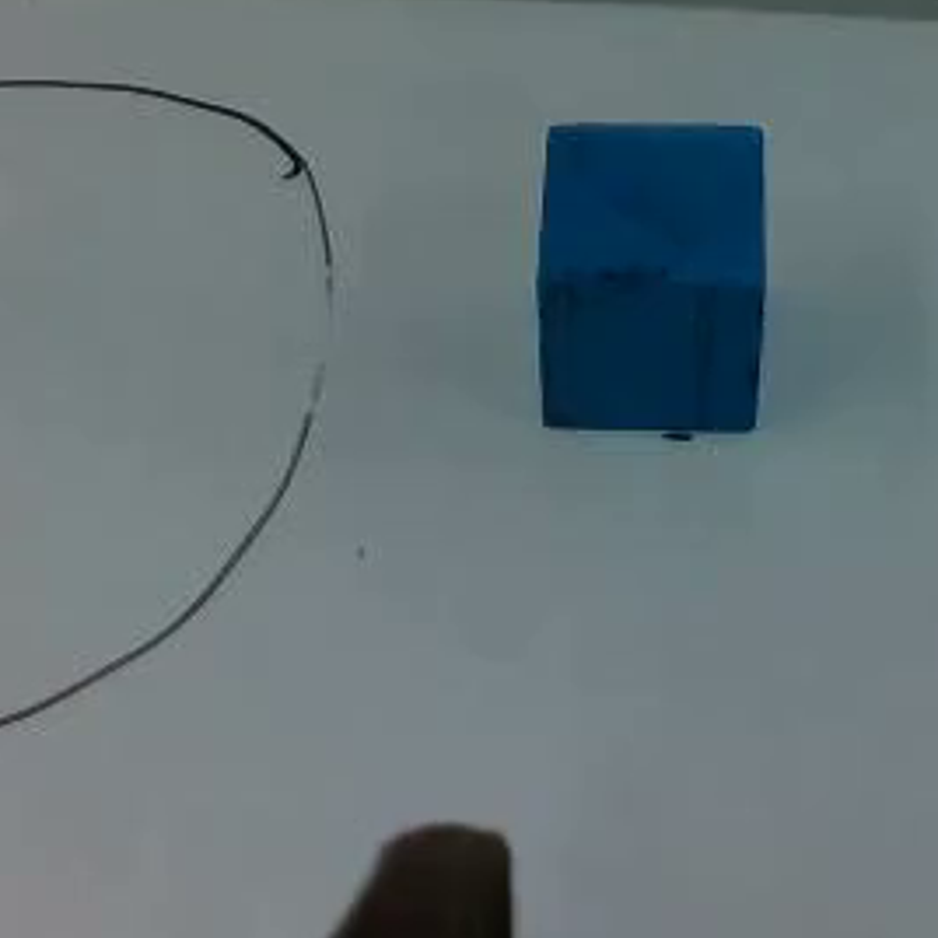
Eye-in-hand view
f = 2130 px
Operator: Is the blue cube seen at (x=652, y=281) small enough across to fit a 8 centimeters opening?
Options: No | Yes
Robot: Yes
